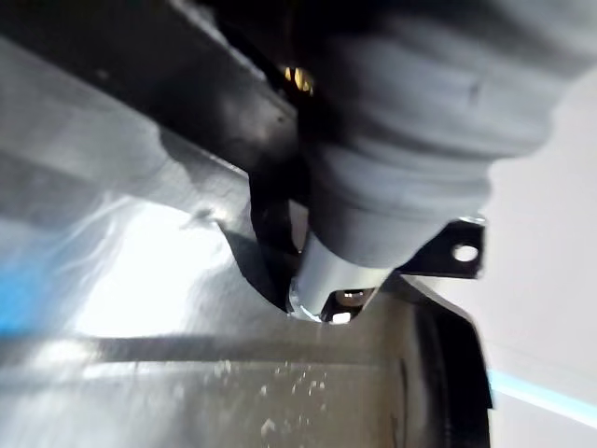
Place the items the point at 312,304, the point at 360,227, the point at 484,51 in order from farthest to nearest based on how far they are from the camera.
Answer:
the point at 312,304 > the point at 360,227 > the point at 484,51

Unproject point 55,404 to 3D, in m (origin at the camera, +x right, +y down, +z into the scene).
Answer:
(-0.075, 0.052, 0.084)

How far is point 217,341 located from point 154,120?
85mm

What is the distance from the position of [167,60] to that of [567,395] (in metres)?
0.778

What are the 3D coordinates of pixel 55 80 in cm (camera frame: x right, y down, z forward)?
(-7.3, -4.4, 8.2)

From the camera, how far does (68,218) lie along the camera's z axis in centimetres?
8.5

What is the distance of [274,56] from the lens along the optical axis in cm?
7.1

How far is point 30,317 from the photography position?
0.258 feet

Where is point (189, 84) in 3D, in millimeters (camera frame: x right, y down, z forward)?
(-33, -42, 79)

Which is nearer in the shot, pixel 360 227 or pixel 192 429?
pixel 360 227

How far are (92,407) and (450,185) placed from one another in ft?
0.424

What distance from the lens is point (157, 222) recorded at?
100mm

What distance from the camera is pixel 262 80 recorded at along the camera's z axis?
7.5 centimetres

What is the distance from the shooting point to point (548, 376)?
0.535 meters

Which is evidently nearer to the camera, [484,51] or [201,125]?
[484,51]

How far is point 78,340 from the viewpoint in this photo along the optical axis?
8.6 centimetres

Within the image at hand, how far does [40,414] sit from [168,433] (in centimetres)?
3.9

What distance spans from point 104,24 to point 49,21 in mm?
17

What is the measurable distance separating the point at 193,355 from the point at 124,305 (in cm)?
3.2

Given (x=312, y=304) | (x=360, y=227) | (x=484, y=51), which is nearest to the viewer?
(x=484, y=51)

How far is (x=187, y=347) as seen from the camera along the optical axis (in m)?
0.107

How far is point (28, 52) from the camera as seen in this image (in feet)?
0.259

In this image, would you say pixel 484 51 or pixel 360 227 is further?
pixel 360 227
